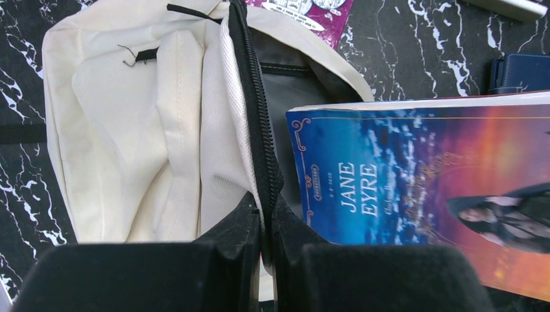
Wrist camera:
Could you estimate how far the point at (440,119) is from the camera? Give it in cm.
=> 18.8 cm.
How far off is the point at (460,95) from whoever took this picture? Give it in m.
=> 0.378 m.
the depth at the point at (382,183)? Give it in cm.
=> 23.0 cm.
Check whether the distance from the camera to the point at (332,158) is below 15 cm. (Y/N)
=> N.
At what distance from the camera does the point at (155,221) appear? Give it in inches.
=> 13.0 in.
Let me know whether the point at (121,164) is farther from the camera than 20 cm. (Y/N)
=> Y.
